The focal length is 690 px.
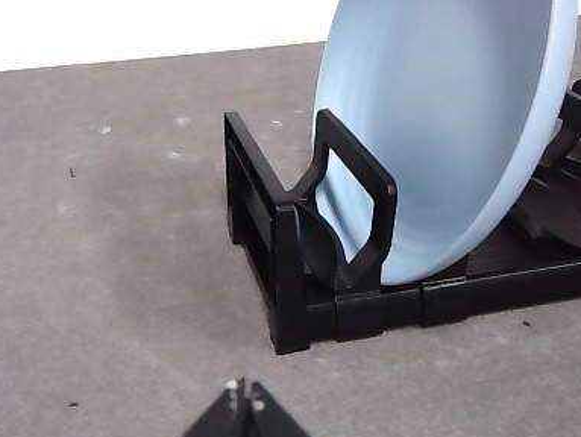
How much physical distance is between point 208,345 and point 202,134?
269mm

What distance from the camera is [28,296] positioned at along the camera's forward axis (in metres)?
0.358

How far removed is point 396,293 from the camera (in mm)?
326

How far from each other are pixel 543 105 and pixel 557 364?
0.396 ft

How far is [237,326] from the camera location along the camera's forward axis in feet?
1.108

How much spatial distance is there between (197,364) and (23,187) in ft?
0.766

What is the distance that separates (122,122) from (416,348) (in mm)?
357

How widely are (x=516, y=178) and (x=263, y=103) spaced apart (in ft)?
1.230

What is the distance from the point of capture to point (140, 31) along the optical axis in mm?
736

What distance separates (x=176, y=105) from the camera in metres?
0.616

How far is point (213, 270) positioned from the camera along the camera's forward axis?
1.255 feet

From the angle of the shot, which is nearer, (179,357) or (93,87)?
(179,357)

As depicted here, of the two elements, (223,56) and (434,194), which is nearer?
(434,194)

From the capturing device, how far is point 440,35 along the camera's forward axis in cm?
35.9

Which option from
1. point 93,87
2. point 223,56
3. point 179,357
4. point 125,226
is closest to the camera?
point 179,357

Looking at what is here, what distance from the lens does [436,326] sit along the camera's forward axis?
13.23 inches

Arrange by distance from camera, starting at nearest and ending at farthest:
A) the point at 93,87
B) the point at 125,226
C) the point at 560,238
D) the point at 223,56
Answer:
1. the point at 560,238
2. the point at 125,226
3. the point at 93,87
4. the point at 223,56

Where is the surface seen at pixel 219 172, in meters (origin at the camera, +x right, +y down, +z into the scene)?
(-0.051, -0.033, 0.496)

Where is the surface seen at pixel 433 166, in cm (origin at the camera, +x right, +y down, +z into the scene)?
(6.9, -2.5, 34.2)

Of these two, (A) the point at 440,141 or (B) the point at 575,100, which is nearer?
(A) the point at 440,141

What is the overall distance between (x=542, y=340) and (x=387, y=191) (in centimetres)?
10.2

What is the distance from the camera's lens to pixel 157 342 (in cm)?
32.6

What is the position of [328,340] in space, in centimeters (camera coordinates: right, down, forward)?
(1.8, 5.9, 32.8)
